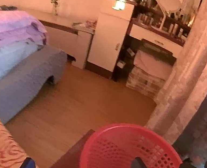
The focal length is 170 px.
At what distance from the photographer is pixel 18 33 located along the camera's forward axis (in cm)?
86.9

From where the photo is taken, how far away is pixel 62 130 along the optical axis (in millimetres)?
959

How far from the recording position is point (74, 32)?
5.156 feet

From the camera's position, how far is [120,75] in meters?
1.712

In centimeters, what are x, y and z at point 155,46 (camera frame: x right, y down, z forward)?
(44.1, -33.3, 134.4)

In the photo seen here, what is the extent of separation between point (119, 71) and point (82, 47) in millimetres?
427

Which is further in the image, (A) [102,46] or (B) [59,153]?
(A) [102,46]

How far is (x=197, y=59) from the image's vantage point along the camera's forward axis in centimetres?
64.9

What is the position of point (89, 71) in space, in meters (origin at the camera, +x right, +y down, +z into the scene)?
(-0.135, -0.125, 1.685)

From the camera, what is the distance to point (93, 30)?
151.5 centimetres

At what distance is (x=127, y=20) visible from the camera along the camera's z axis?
134.2cm

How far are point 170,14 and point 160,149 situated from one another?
1537mm

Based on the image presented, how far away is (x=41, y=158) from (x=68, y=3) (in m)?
1.814

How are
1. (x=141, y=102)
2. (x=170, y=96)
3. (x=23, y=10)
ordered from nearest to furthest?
(x=170, y=96) → (x=141, y=102) → (x=23, y=10)

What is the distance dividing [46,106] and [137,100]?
2.637 feet

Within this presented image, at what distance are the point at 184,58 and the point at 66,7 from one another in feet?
5.102

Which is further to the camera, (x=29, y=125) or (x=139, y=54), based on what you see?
(x=139, y=54)

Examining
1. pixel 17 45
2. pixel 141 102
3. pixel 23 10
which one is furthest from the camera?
pixel 23 10

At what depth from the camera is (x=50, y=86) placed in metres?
1.276

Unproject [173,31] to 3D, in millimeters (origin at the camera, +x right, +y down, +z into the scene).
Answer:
(673, -535, 1459)

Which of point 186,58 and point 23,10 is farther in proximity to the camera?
point 23,10

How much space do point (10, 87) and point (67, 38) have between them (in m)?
0.942

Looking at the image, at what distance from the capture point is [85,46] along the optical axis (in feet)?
5.186
